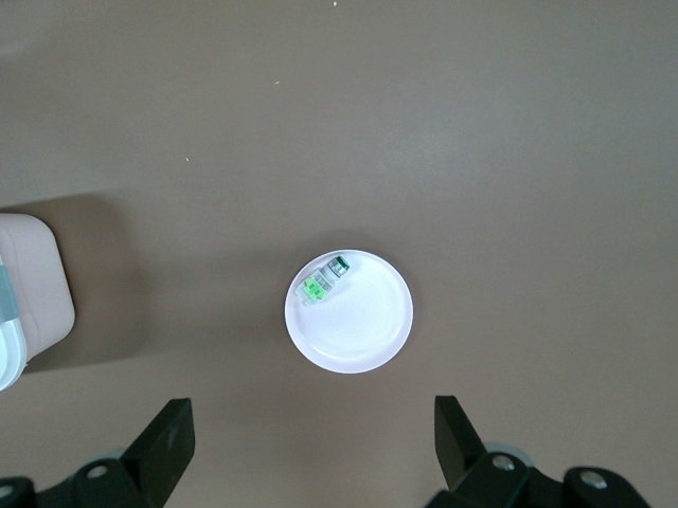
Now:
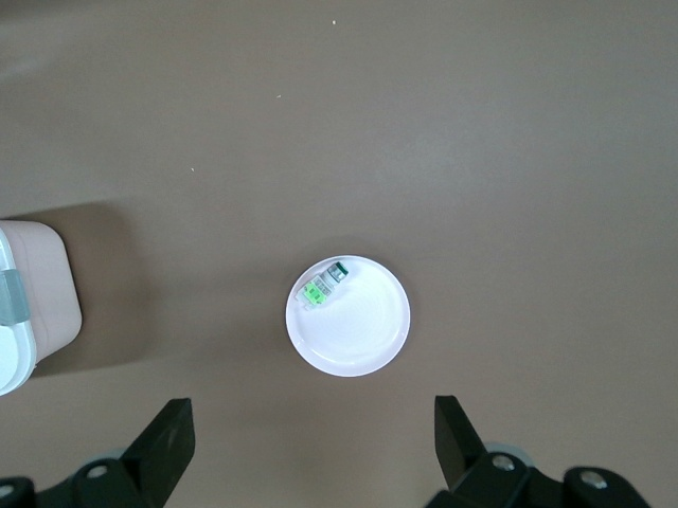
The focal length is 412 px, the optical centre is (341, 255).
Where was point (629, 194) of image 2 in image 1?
[641, 186]
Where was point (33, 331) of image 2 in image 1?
[23, 329]
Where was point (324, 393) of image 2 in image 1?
[324, 390]
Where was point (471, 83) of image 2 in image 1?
[479, 69]
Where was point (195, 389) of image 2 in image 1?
[193, 386]
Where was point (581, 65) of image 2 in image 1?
[594, 50]
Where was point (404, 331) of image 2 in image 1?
[406, 328]
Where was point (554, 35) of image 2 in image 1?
[567, 19]
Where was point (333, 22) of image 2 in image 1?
[333, 4]
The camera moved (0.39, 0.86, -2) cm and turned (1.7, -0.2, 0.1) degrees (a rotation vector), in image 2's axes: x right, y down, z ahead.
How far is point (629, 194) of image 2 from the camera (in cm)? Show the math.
In image 1: (641, 186)
Lens distortion: small
Without the rotation = (641, 186) rotated by (-1.7, 0.2, -0.1) degrees = (642, 198)
Shift in x = 642 - 629 = 13 px
Pixels from centre = 642 - 341 = 301 px
Depth = (focal length × move right - pixels from centre × move ahead) / shift = (412 × 0.39 - 301 × (-2)) / 13 = (160.68 - (-602)) / 13 = 762.68 / 13 = 58.7 cm
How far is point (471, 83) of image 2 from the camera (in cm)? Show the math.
In image 1: (479, 69)
Lens distortion: small
Without the rotation = (479, 69) rotated by (-1.7, 0.2, -0.1) degrees = (479, 83)
Shift in x = 479 - 471 = 8 px, too small to triangulate
Depth by eye ≈ 57.8 cm
